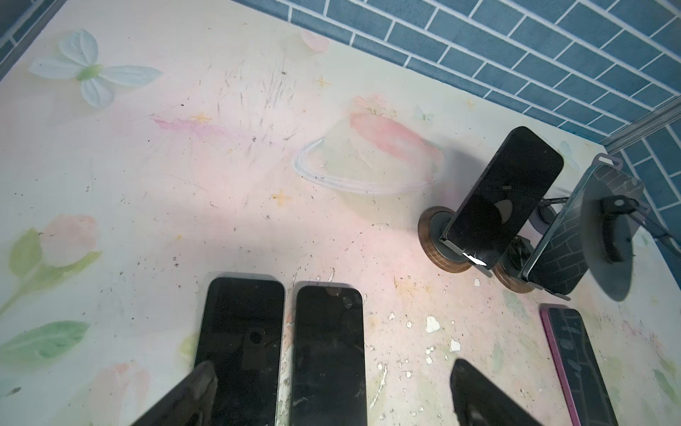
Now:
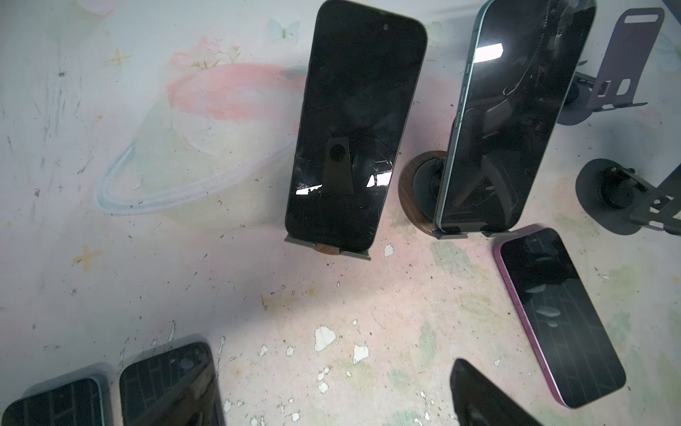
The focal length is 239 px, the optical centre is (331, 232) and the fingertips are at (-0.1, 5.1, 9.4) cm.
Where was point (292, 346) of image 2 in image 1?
[411, 321]
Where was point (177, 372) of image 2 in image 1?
[342, 305]
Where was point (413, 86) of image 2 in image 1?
[544, 192]
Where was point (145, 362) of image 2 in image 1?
[318, 287]
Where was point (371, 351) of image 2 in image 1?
[462, 347]
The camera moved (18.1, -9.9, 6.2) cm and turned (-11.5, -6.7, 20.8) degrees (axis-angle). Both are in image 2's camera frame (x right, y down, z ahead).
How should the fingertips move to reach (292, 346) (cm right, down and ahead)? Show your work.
In image 1: (411, 321)
Lens distortion: small
With the camera's turn undone = (411, 321) rotated by (11.5, 6.7, -20.8) degrees = (458, 235)
Shift in x = 458 − 292 = 166 px
Pixels from centre = 458 − 331 = 127 px
Depth = (focal length × move right − pixels from centre × move ahead) ÷ shift = (239 × 18.1 − 127 × 6.2) ÷ 166 = (4325.9 − 787.4) ÷ 166 = 3538.5 ÷ 166 = 21.3 cm
Right of the camera ≈ -3.4 cm
Down from the camera ≈ 9.4 cm
From the fingertips = (right, down, depth) − fingertips = (-3.4, 9.4, 21.3) − (-0.1, 5.1, 9.4) = (-3.3, 4.3, 11.9) cm
Between the fingers? no
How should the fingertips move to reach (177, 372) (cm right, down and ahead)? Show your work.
In image 1: (342, 305)
Lens distortion: small
With the camera's turn undone = (342, 305) rotated by (11.5, 6.7, -20.8) degrees = (385, 243)
Shift in x = 385 − 177 = 208 px
Pixels from centre = 385 − 331 = 54 px
Depth = (focal length × move right − pixels from centre × move ahead) ÷ shift = (239 × 18.1 − 54 × 6.2) ÷ 208 = (4325.9 − 334.8) ÷ 208 = 3991.1 ÷ 208 = 19.2 cm
Right of the camera ≈ -12.4 cm
Down from the camera ≈ 10.4 cm
From the fingertips = (right, down, depth) − fingertips = (-12.4, 10.4, 19.2) − (-0.1, 5.1, 9.4) = (-12.3, 5.3, 9.8) cm
Between the fingers? no
